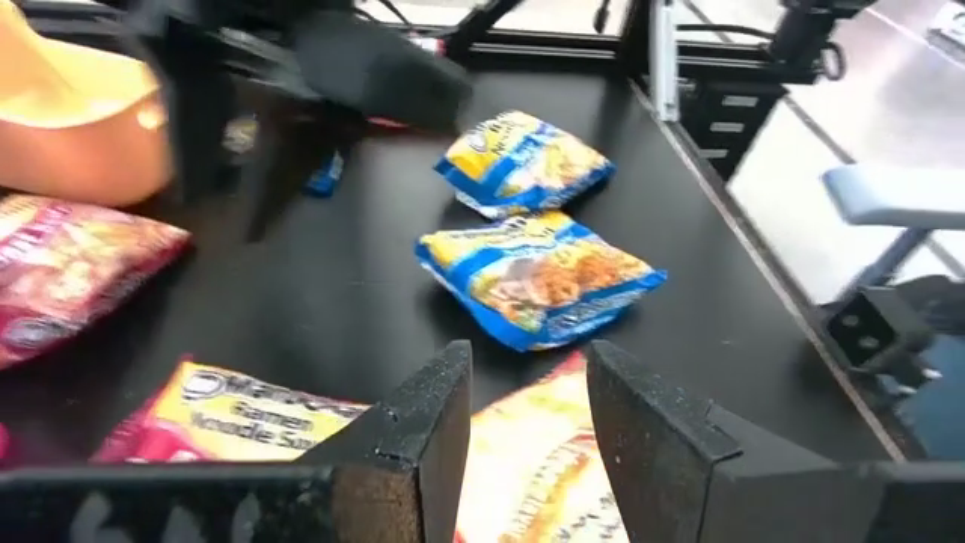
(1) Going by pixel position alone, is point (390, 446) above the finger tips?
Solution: no
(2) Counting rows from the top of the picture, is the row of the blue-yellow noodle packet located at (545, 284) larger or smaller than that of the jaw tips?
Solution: smaller
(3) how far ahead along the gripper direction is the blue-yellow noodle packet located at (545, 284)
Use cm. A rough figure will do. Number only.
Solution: 19
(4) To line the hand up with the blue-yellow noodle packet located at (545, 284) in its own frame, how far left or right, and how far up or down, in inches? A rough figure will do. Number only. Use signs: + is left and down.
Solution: -1, 2
